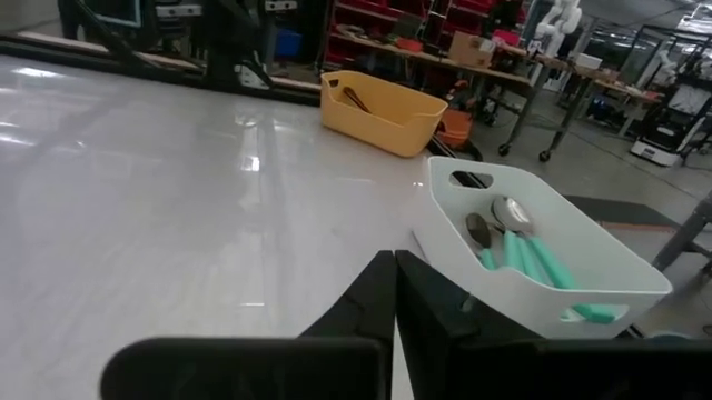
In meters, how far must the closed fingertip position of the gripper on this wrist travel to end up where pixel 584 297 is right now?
0.183

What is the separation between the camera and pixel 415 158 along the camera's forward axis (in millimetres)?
588

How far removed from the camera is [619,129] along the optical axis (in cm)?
493.7

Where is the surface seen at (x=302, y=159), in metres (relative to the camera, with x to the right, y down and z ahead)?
(-0.074, -0.058, 0.481)

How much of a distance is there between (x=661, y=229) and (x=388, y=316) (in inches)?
142.43

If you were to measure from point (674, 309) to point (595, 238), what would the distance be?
230.5cm

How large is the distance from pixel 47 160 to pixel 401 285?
0.404 metres

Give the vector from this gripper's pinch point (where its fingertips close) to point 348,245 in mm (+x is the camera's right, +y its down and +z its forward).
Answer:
(-19, 22, 236)

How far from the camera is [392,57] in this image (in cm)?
321.2

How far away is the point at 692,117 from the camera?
425.9 centimetres

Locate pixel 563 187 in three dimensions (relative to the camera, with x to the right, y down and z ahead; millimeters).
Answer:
(1780, -135, 3095)

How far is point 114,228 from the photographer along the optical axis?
0.286 metres

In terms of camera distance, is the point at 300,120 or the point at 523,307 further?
the point at 300,120

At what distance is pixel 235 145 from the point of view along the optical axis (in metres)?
0.472

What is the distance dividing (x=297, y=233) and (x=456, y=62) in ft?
9.595

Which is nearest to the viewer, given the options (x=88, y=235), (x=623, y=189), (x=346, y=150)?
(x=88, y=235)

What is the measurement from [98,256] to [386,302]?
0.270 metres

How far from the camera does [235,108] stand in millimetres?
585

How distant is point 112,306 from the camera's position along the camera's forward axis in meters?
0.226

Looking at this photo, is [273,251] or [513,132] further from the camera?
[513,132]

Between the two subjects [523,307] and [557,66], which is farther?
[557,66]

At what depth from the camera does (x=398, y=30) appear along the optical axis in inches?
127.63

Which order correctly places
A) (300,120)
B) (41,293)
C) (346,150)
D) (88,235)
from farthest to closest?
1. (300,120)
2. (346,150)
3. (88,235)
4. (41,293)

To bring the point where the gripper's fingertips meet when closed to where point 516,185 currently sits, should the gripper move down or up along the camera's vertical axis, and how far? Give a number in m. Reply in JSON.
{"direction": "up", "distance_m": 0.039}

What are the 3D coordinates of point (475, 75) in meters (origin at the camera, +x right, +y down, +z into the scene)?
(1.023, -1.107, 3.107)

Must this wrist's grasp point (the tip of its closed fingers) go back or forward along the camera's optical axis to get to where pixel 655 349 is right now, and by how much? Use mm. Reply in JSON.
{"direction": "back", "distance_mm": 75}

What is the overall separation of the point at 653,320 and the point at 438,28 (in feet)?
10.387
